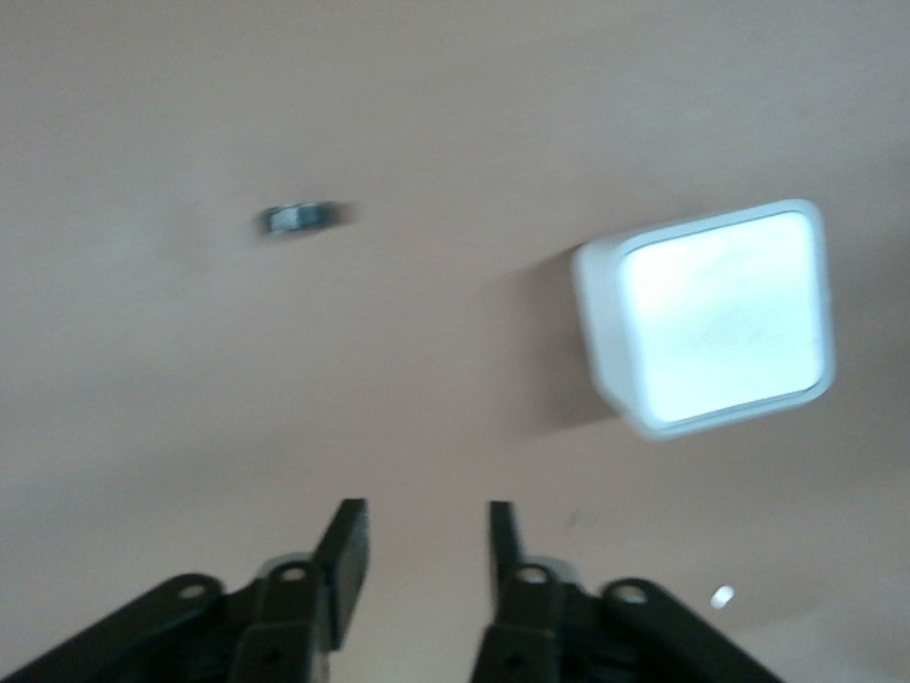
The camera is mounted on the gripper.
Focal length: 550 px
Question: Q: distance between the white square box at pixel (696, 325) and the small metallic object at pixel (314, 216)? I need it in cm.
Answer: 31.4 cm

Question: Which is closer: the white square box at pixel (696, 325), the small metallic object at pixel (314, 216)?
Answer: the white square box

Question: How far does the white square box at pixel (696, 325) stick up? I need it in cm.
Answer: 12.5 cm

